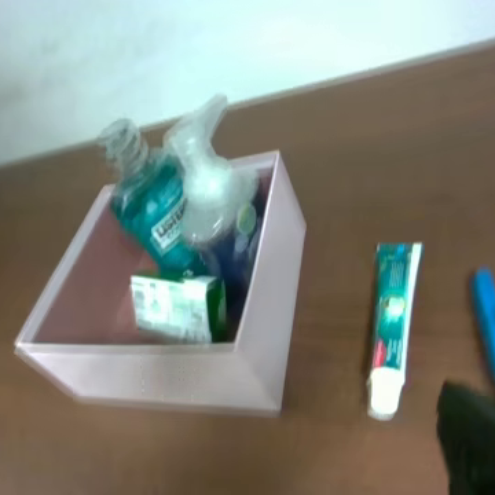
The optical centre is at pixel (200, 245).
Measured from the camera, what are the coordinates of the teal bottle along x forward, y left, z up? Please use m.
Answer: (0.362, 0.043, 0.036)
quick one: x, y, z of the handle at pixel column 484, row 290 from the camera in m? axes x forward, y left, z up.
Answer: (0.307, -0.197, -0.031)
